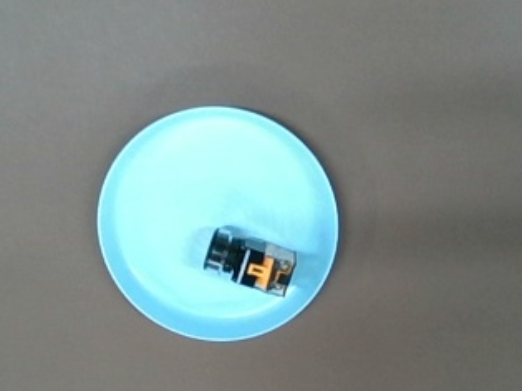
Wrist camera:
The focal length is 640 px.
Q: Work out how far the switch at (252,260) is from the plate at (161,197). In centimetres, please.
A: 9.0
